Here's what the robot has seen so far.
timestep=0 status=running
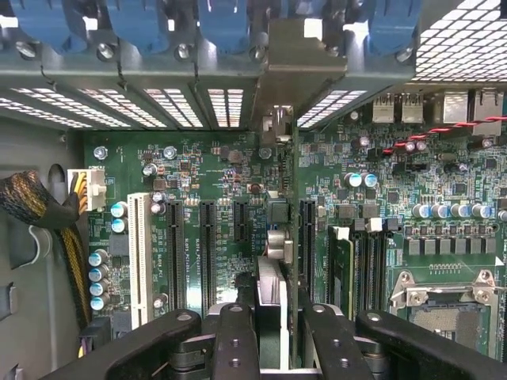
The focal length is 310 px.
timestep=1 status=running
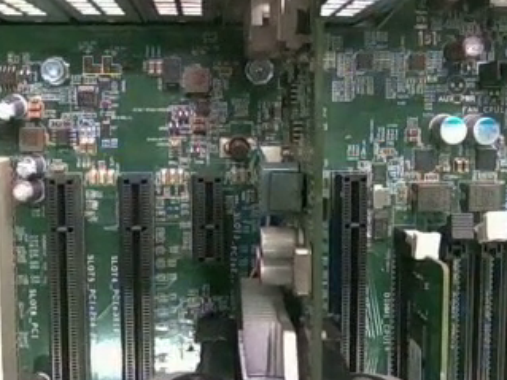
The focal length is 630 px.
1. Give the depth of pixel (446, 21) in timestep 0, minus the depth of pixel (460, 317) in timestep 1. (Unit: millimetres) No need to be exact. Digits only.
-94
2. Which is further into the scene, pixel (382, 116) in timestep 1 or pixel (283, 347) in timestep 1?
pixel (382, 116) in timestep 1
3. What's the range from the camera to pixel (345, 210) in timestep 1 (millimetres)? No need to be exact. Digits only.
180
